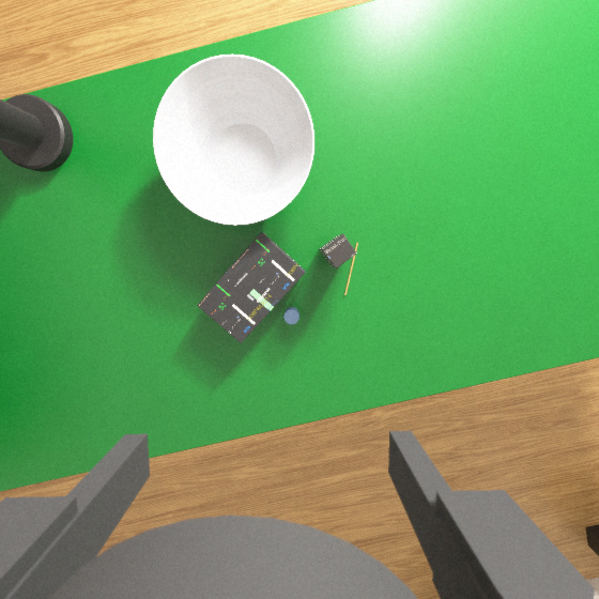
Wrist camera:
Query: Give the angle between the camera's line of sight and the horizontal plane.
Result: Approx. 82°
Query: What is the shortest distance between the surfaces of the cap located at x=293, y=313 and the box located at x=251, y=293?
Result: Approx. 0.02 m
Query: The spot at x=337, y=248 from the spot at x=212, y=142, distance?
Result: Approx. 0.22 m
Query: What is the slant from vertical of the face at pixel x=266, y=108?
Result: Approx. 36°
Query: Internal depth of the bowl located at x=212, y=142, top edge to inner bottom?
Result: Approx. 0.07 m
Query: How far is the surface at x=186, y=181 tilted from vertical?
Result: Approx. 35°
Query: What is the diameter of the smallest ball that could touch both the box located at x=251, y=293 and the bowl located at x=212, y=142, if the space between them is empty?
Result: Approx. 0.02 m
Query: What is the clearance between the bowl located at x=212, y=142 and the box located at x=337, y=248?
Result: Approx. 0.07 m
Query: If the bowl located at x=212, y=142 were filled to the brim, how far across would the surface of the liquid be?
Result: Approx. 0.18 m
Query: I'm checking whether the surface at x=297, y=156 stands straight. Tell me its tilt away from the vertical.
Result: Approx. 35°
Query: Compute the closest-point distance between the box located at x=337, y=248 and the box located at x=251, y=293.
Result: Approx. 0.03 m
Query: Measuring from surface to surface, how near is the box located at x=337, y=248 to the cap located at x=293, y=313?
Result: Approx. 0.08 m
